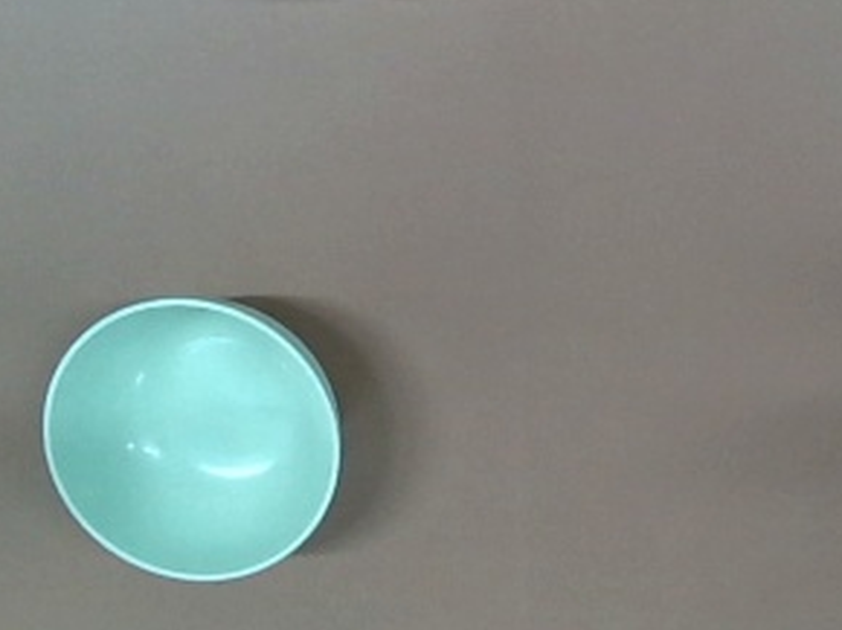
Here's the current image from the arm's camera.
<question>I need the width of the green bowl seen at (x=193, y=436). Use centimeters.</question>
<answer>13.4 centimeters</answer>
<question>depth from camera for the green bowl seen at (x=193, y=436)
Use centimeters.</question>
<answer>55.6 centimeters</answer>
